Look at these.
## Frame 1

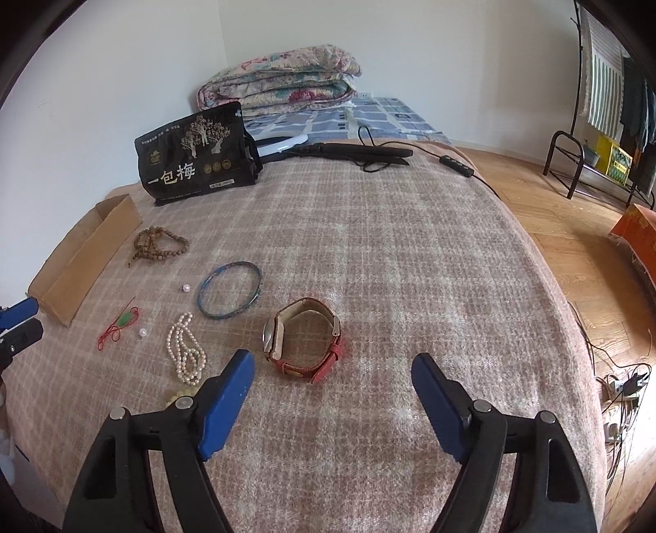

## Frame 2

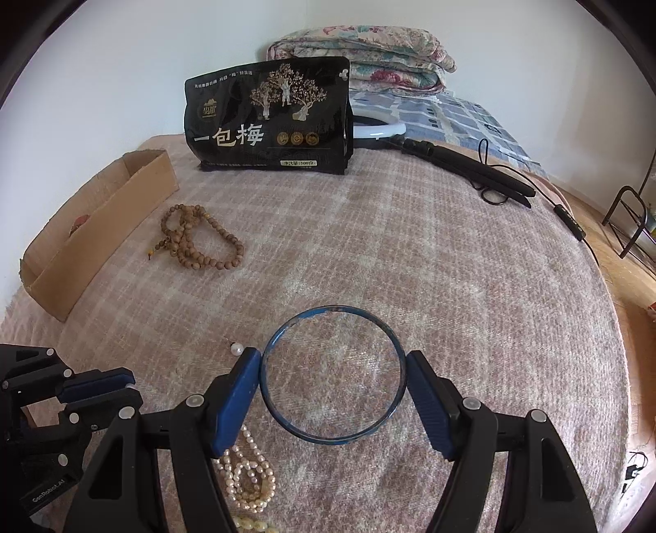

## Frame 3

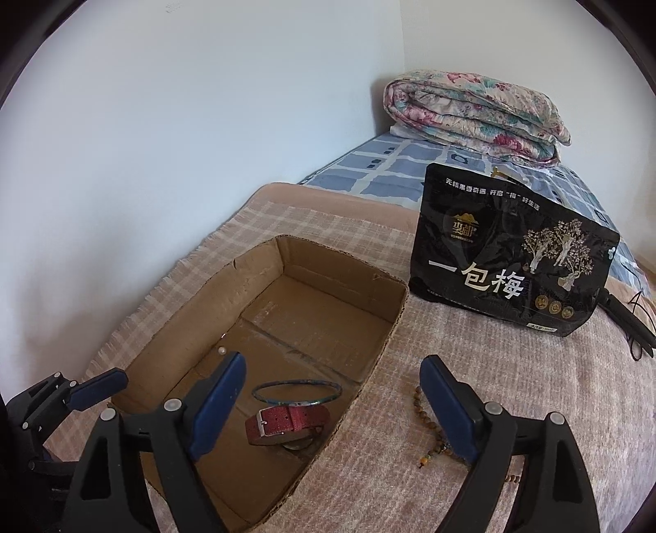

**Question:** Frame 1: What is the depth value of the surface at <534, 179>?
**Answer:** 109.2 centimetres

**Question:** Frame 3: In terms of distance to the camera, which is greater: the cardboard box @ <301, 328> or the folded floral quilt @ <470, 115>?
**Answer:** the folded floral quilt

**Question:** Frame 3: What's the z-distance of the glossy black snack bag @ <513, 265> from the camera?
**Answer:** 20.6 centimetres

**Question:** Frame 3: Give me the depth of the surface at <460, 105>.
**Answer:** 65.0 centimetres

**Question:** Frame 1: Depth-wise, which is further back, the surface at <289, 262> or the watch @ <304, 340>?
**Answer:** the surface at <289, 262>

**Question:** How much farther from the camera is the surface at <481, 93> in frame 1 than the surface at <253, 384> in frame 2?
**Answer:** 94.1 centimetres

